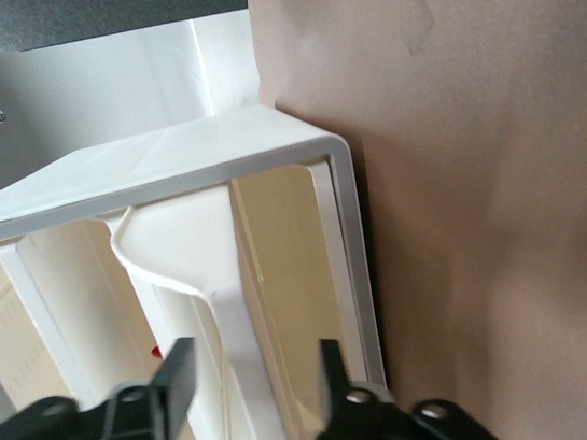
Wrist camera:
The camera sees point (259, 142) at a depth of 11.3 in.
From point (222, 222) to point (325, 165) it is 3.6 in.
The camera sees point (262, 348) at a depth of 6.0 in.
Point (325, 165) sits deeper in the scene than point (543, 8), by 6.5 in.
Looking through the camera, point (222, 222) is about 8.3 in away.
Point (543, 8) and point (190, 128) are 16.8 in apart.
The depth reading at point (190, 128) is 19.2 in.
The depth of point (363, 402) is 4.5 in.
